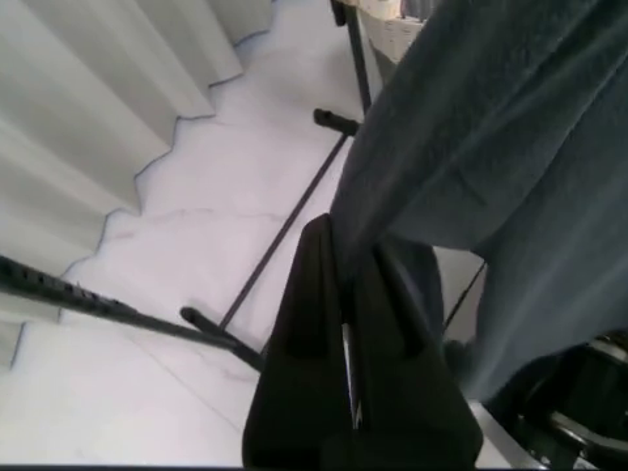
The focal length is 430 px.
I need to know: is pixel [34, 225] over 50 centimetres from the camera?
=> yes
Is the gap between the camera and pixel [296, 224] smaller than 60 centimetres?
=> no
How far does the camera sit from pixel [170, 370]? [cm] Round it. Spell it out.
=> one hundred twelve centimetres
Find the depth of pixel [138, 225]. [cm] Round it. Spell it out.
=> one hundred thirty-two centimetres
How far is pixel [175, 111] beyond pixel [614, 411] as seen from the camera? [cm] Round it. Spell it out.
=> sixty-five centimetres
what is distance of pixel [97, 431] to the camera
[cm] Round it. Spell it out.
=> one hundred ten centimetres
